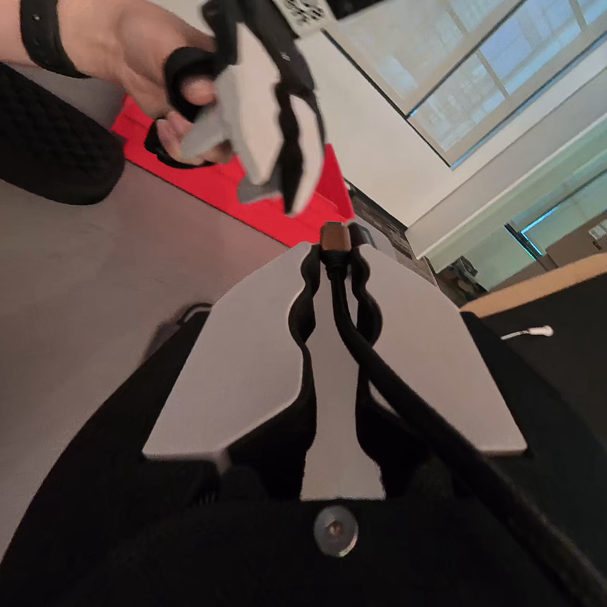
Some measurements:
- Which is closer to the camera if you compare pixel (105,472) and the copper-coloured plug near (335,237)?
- pixel (105,472)
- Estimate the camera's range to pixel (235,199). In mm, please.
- 476 mm
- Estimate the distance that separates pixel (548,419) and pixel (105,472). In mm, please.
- 77 mm
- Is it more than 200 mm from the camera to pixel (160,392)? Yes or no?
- no
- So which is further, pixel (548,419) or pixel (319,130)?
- pixel (319,130)
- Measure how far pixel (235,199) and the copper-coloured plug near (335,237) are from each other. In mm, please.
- 365 mm
